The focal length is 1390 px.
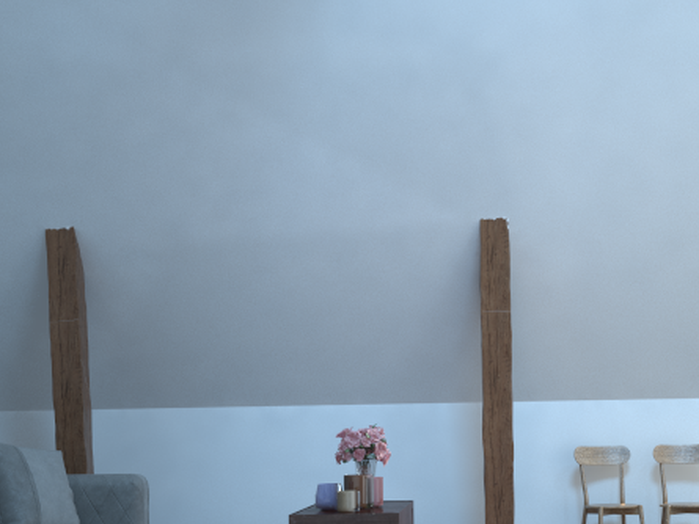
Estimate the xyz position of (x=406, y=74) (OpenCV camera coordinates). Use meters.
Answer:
(0.27, -0.89, 6.65)

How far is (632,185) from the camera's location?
6890 millimetres

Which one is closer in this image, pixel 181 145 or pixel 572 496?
pixel 181 145

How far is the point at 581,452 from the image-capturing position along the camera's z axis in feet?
24.6

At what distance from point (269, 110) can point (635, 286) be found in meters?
2.10

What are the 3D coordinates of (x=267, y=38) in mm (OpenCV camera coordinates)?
(-374, -1038, 6608)

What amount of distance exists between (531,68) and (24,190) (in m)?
2.61

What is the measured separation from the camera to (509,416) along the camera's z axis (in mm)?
7092

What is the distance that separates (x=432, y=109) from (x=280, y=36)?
2.61ft

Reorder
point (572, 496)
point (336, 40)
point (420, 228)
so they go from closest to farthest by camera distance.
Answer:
point (336, 40), point (420, 228), point (572, 496)

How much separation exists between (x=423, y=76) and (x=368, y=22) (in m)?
0.37

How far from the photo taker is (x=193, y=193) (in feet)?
23.3

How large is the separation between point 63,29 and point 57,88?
32cm

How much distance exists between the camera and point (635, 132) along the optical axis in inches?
265

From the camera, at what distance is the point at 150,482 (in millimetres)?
7887

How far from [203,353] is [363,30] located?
6.98 feet

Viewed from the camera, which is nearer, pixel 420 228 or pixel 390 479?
pixel 420 228

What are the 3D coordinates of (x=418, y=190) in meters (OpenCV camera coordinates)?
(0.35, -0.36, 7.00)

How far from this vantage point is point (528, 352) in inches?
296

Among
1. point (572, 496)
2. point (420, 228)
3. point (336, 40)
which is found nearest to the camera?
point (336, 40)

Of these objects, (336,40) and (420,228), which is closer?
(336,40)

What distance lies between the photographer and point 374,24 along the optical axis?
21.4ft

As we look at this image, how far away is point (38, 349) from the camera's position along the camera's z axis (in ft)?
25.4
